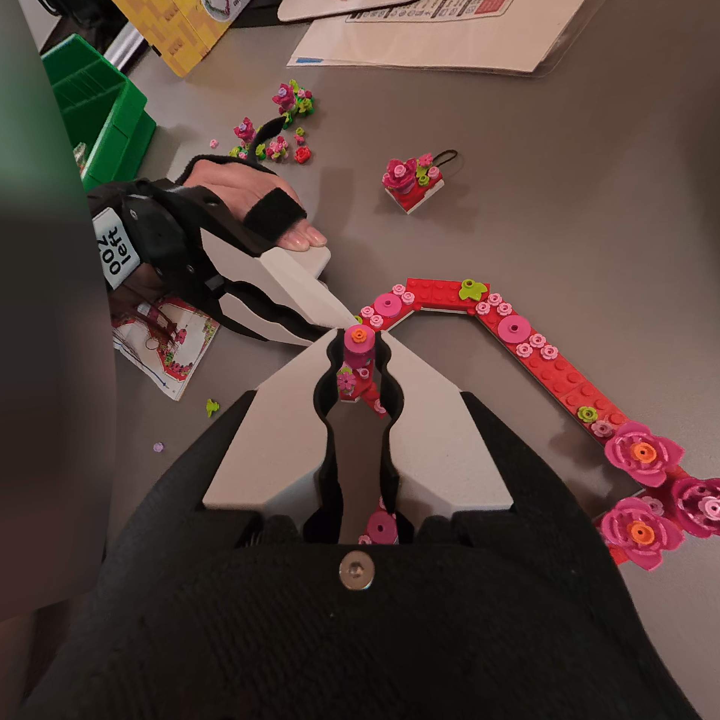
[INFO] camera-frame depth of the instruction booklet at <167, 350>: 29.6 centimetres
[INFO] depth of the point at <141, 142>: 42.5 centimetres
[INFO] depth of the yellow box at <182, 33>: 40.9 centimetres
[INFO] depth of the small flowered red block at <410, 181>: 19.9 centimetres
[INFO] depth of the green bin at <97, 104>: 44.1 centimetres
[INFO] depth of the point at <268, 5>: 39.7 centimetres
